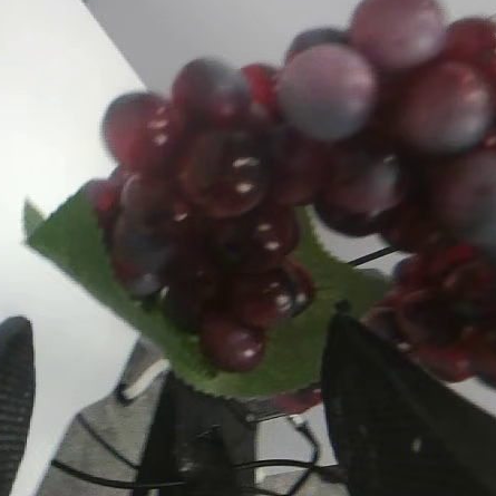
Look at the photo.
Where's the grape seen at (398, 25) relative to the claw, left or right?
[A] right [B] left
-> [A]
